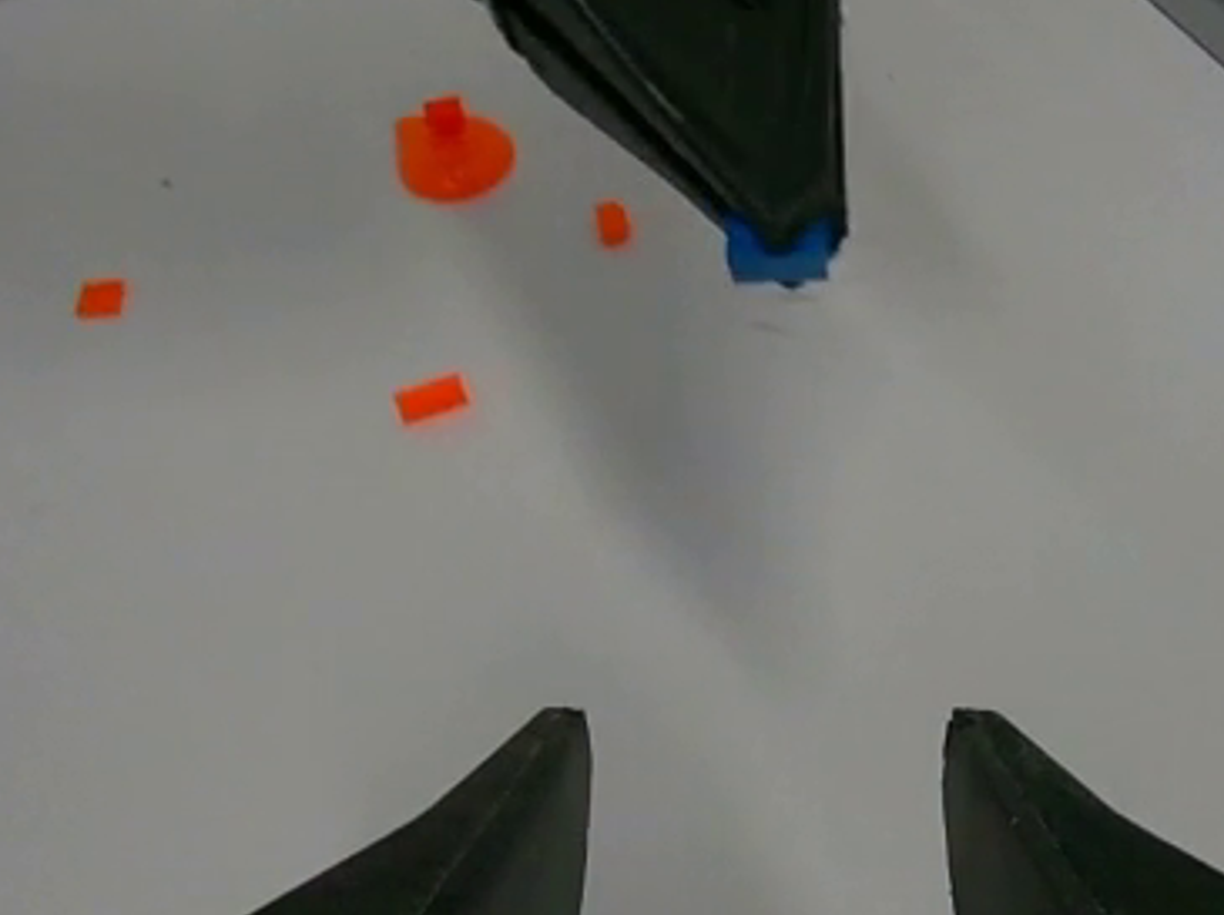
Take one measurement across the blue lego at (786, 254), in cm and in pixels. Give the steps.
Physical size ≈ 1.7 cm
Endpoints: (729, 254), (833, 254)
Apparent size = 833 - 729 = 104 px
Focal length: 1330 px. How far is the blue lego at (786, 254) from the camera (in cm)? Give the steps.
Depth = focal length × physical size / apparent size = 1330 × 1.7 / 104 = 21.7 cm
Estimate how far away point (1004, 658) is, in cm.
40.4
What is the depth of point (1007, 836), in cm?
11.2
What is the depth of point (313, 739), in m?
0.399
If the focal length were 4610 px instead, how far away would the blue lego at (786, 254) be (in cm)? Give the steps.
Depth = focal length × physical size / apparent size = 4610 × 1.7 / 104 = 75.4 cm
